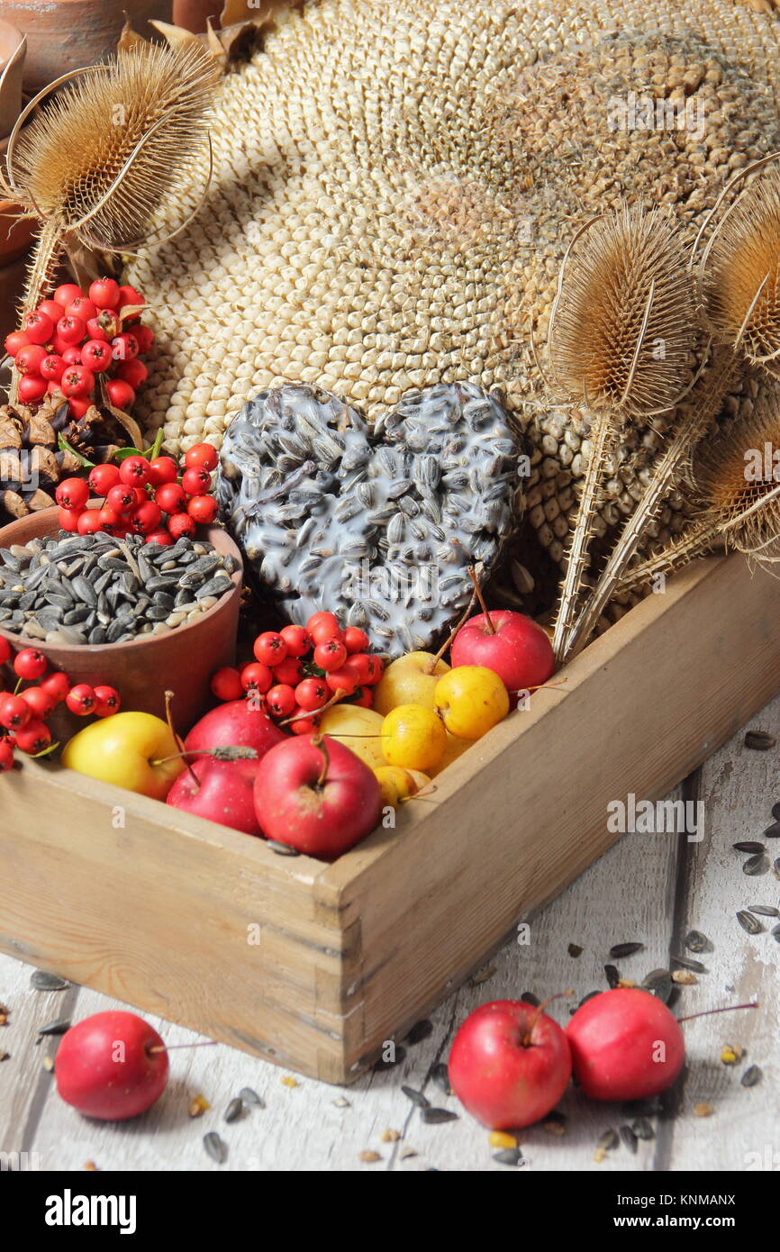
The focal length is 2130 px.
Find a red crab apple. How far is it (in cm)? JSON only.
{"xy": [315, 796], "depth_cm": 61.5}
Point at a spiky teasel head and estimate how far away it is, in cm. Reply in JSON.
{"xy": [623, 315], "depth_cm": 68.9}
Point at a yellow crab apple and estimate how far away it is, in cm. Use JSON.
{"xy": [127, 754], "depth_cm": 65.2}
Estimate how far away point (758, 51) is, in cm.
81.7
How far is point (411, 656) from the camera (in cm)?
72.0
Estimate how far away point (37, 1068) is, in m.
0.641
